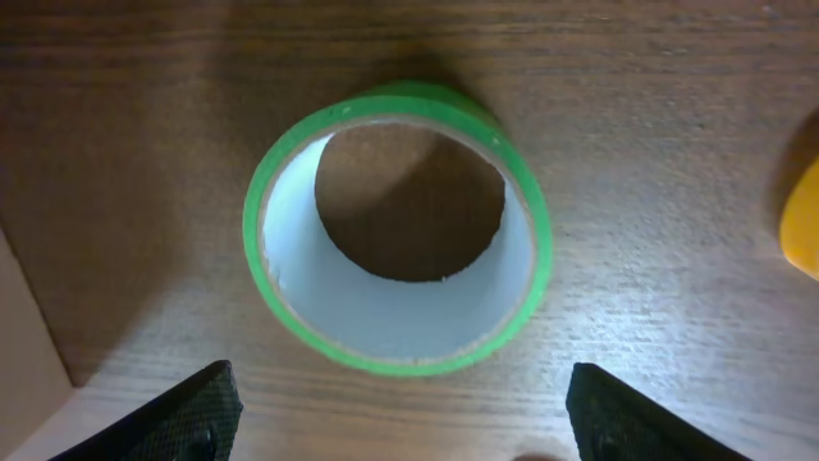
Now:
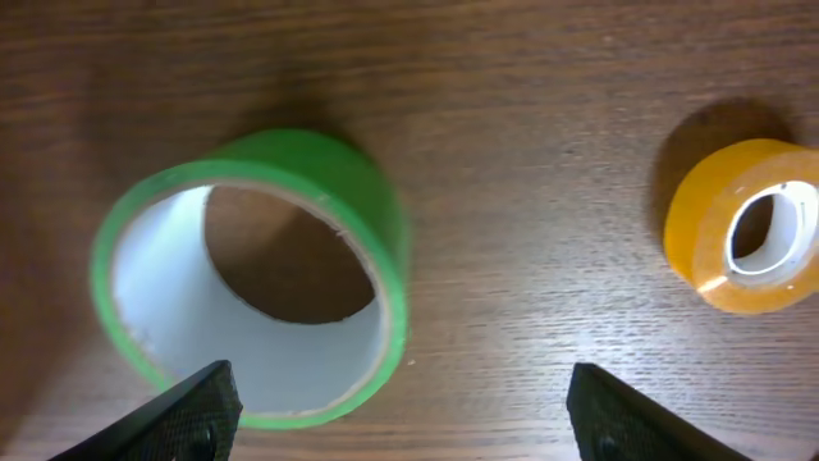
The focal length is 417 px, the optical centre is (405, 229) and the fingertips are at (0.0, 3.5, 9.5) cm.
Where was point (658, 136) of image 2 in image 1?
[798, 115]
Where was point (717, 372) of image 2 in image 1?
[807, 362]
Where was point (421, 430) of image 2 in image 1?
[496, 397]
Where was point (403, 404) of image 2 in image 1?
[487, 368]
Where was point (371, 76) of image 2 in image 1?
[514, 33]
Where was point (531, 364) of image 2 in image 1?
[619, 339]
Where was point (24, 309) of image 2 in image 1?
[127, 246]
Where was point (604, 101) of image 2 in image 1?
[748, 75]
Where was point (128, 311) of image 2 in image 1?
[268, 247]
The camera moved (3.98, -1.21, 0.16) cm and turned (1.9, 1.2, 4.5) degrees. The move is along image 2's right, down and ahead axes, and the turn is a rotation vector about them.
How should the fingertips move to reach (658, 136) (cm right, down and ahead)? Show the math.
Same point in image 1: (798, 115)
Lens distortion: small
With the camera's turn undone = (798, 115) rotated by (-1.9, -1.2, -4.5) degrees = (769, 103)
Disparity in x = 769 - 658 = 111 px
Pixels from centre = 769 - 405 = 364 px
Depth = (focal length * move right - pixels from centre * move ahead) / disparity = (417 * 3.98 - 364 * 0.16) / 111 = (1659.66 - 58.24) / 111 = 1601.42 / 111 = 14.4 cm
Right of the camera = (x - centre x) * depth / focal length = (658 - 405) * 14.4 / 417 = 8.7 cm
Down from the camera = (y - centre y) * depth / focal length = (136 - 229) * 14.4 / 417 = -3.2 cm
Offset = (right, down, depth) - fingertips = (8.7, -3.2, 14.4) - (0.0, 3.5, 9.5) = (8.7, -6.7, 4.9) cm
Between the fingers? no
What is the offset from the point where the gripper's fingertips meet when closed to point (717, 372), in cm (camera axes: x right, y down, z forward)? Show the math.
Same point in image 1: (807, 362)
Lens distortion: small
With the camera's turn undone = (807, 362) rotated by (-1.9, -1.2, -4.5) degrees = (804, 343)
Disparity in x = 804 - 717 = 87 px
Pixels from centre = 804 - 405 = 399 px
Depth = (focal length * move right - pixels from centre * move ahead) / disparity = (417 * 3.98 - 399 * 0.16) / 87 = (1659.66 - 63.84) / 87 = 1595.82 / 87 = 18.3 cm
Right of the camera ≈ 13.8 cm
Down from the camera ≈ 6.4 cm
Offset = (right, down, depth) - fingertips = (13.8, 6.4, 18.3) - (0.0, 3.5, 9.5) = (13.8, 2.9, 8.8) cm
Between the fingers? no
